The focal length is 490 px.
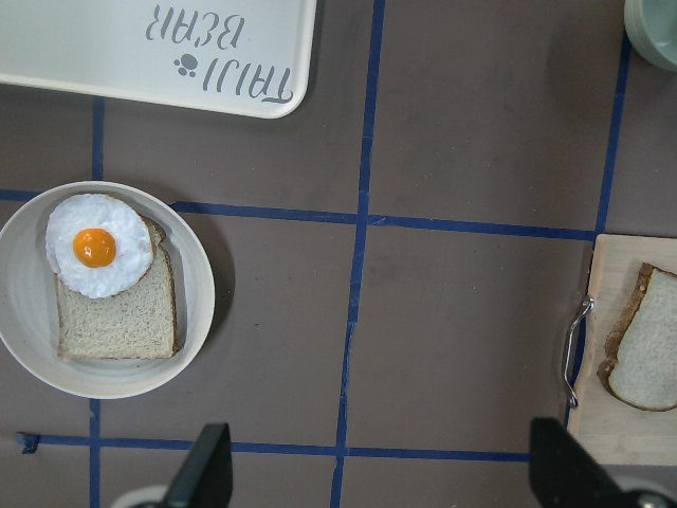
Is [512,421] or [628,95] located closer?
[628,95]

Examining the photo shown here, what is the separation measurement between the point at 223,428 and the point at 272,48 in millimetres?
377

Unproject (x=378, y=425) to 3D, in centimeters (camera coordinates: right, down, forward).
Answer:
(3.8, 17.5, 50.1)

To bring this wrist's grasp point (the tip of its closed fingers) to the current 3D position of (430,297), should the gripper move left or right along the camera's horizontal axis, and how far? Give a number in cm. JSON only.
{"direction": "right", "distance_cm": 7.6}

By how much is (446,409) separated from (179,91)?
40.0cm

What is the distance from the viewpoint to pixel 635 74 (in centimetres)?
46.3

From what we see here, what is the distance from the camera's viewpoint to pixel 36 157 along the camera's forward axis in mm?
439

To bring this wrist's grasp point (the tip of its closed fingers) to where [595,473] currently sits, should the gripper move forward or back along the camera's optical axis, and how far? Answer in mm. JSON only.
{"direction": "back", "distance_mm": 48}

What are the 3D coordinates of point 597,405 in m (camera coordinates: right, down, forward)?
(0.262, 0.155, 0.501)

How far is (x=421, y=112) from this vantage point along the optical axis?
0.456 metres

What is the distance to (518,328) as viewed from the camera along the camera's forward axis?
1.625 feet

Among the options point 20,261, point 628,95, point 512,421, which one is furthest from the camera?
point 512,421

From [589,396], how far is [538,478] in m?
0.418

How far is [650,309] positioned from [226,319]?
0.408 metres

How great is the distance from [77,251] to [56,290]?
50 mm

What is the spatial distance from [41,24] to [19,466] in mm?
417

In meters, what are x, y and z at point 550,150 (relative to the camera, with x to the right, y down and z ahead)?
(0.200, -0.099, 0.469)

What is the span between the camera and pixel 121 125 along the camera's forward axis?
440 millimetres

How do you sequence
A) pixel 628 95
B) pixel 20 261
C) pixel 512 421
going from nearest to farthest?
pixel 20 261, pixel 628 95, pixel 512 421

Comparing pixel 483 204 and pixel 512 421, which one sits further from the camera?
pixel 512 421

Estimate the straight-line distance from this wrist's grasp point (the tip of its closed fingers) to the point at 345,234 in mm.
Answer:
318

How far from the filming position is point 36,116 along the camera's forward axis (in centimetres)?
43.5

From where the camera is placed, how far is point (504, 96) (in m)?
0.459

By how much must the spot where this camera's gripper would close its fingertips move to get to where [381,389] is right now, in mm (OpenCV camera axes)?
(29, 79, 335)

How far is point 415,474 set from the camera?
51.2 cm

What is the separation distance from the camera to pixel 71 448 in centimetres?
48.3
